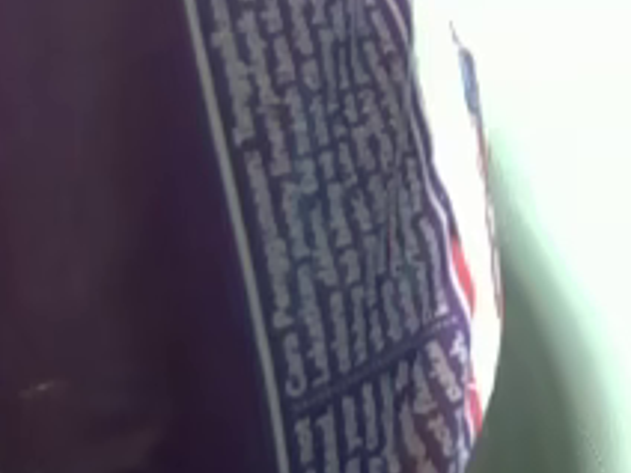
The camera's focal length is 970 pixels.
Point (209,400) appears at a camera distance of 7 cm.
Measured point to point, point (132,349) and point (84,72) are 2 cm apart.
From where the picture was taken, point (391,334) is about 7 cm away.
Point (132,349) appears at a camera distance of 6 cm.
Point (84,72) is at a depth of 6 cm.
The depth of point (61,129) is 6 cm.
A straight line from point (31,391) to point (189,37) would be 3 cm long.
